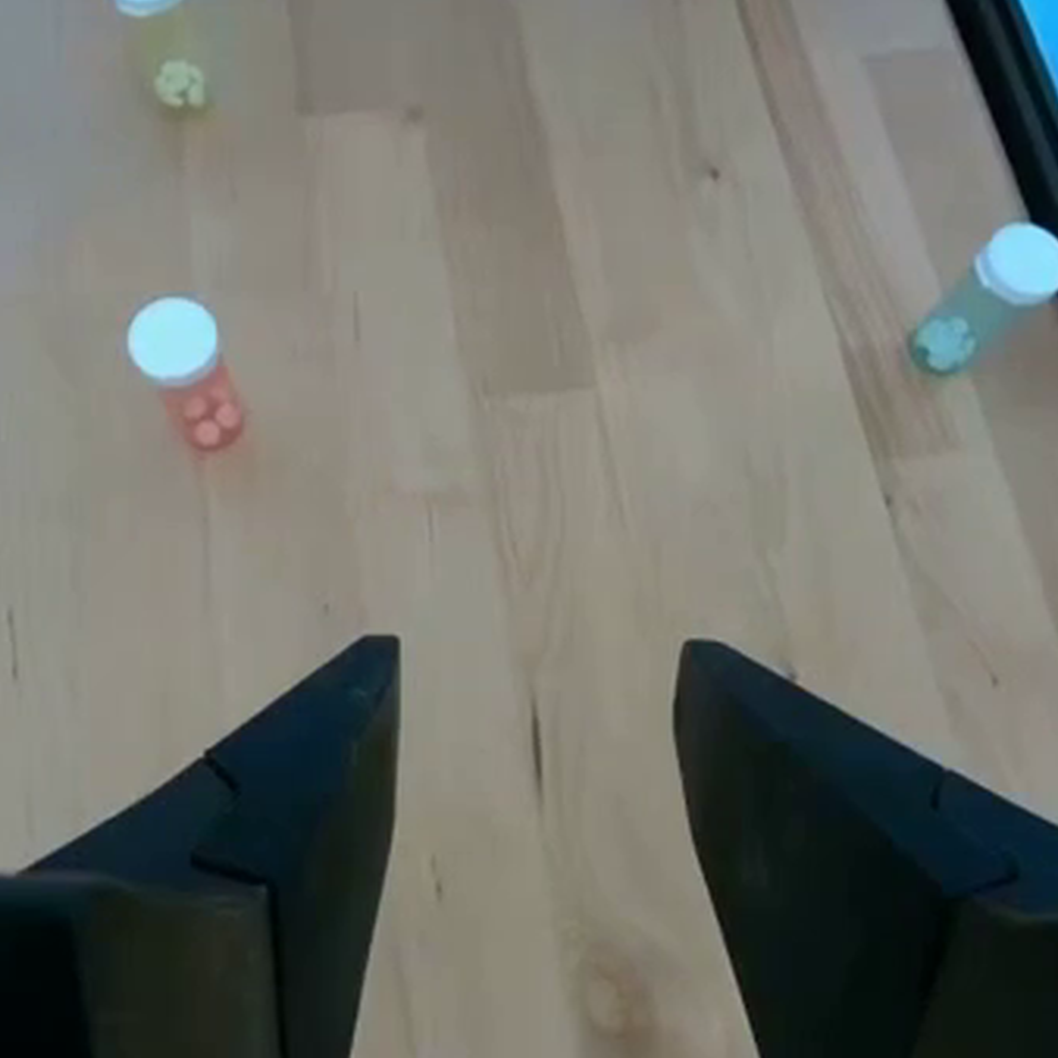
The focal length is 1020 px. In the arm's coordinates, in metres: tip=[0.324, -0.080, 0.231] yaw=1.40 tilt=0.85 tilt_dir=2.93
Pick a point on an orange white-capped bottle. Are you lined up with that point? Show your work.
Orange white-capped bottle: pixel (173, 330)
Going straight down, the gripper lands at: (457, 932)
Gap right in the image ≈ -0.088 m
Gap up in the image ≈ 0.159 m
Image right, in the arm's axes = (cos(yaw), sin(yaw)) = (cos(1.40), sin(1.40)) = (0.170, 0.985)
Image up, in the arm's axes = (-sin(yaw), cos(yaw)) = (-0.985, 0.170)
Move = gap right * image right + gap up * image up = -0.088 * (0.170, 0.985) + 0.159 * (-0.985, 0.170) = (-0.172, -0.060) m
New position = tip + move = (0.324, -0.080) + (-0.172, -0.060) = (0.152, -0.140) m
Length of the move = sqrt((-0.172)^2 + (-0.060)^2) = 0.182 m
Lined up (within 0.02 m)? 0.182 >= 0.02, so no
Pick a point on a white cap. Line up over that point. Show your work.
White cap: pixel (1022, 264)
Going straight down, the gripper lands at: (457, 932)
Gap right in the image ≈ 0.180 m
Gap up in the image ≈ 0.191 m
Image right, in the arm's axes = (cos(yaw), sin(yaw)) = (cos(1.40), sin(1.40)) = (0.170, 0.985)
Image up, in the arm's axes = (-sin(yaw), cos(yaw)) = (-0.985, 0.170)
Move = gap right * image right + gap up * image up = 0.180 * (0.170, 0.985) + 0.191 * (-0.985, 0.170) = (-0.158, 0.210) m
New position = tip + move = (0.324, -0.080) + (-0.158, 0.210) = (0.166, 0.130) m
Length of the move = sqrt((-0.158)^2 + 0.210^2) = 0.263 m
Lined up already (within 0.02 m)? 0.263 >= 0.02, so no
